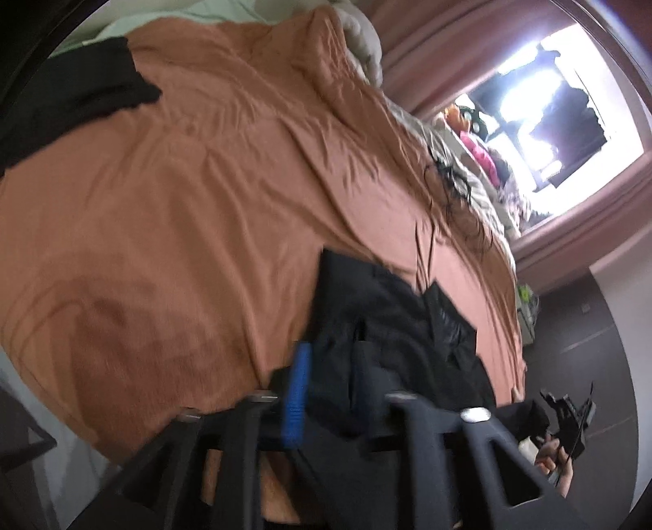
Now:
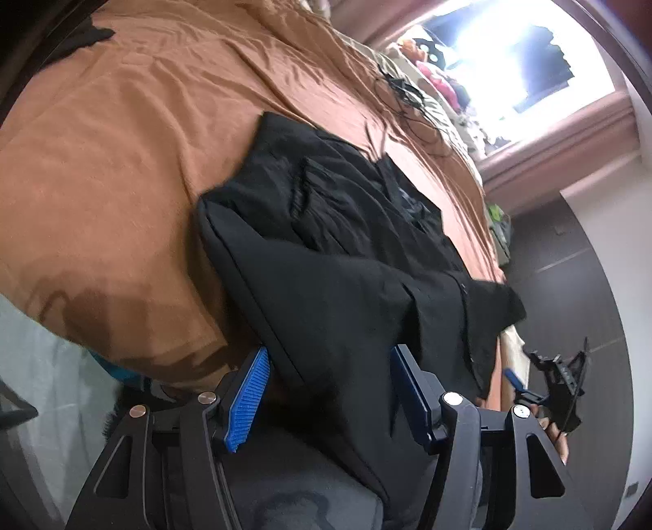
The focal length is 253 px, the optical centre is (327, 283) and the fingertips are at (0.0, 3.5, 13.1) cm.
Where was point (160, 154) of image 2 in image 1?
[225, 327]
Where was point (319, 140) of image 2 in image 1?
[378, 291]
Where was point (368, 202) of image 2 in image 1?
[414, 354]
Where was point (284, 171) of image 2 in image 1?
[346, 346]
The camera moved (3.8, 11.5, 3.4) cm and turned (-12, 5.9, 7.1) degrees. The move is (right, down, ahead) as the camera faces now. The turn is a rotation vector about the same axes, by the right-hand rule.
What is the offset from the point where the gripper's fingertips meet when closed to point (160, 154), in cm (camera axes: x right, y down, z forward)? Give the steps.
Match in image 1: (225, 327)
Lens distortion: too large to triangulate
Depth by eye ≈ 15.4 cm
Right of the camera ≈ -13.8 cm
Down from the camera ≈ -10.6 cm
From the fingertips = (right, down, depth) - fingertips = (-13.8, -10.6, 15.4) - (0.0, 3.5, 13.1) = (-13.8, -14.1, 2.3) cm
Between the fingers? no
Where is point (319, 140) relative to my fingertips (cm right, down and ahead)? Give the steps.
Match in image 1: (378, 291)
Lens distortion: too large to triangulate
Depth by eye ≈ 27.7 cm
Right of the camera ≈ -1.0 cm
Down from the camera ≈ -17.6 cm
From the fingertips = (right, down, depth) - fingertips = (-1.0, -17.6, 27.7) - (0.0, 3.5, 13.1) = (-1.0, -21.1, 14.6) cm
Between the fingers? no
